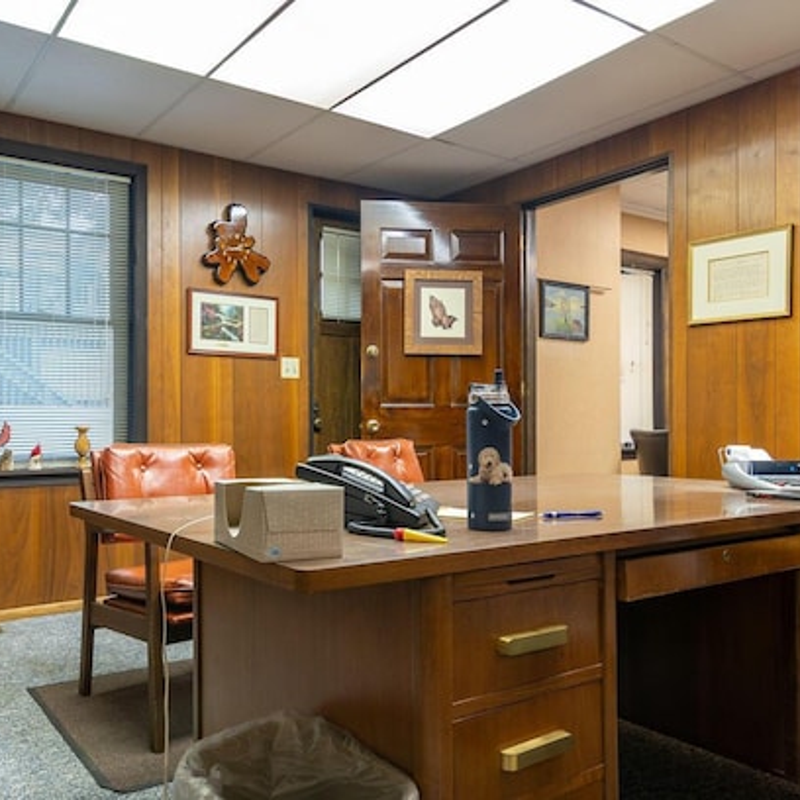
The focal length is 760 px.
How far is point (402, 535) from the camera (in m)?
1.264
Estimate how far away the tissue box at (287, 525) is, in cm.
107.7
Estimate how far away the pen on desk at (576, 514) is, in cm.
156.2
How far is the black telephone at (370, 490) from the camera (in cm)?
136.9
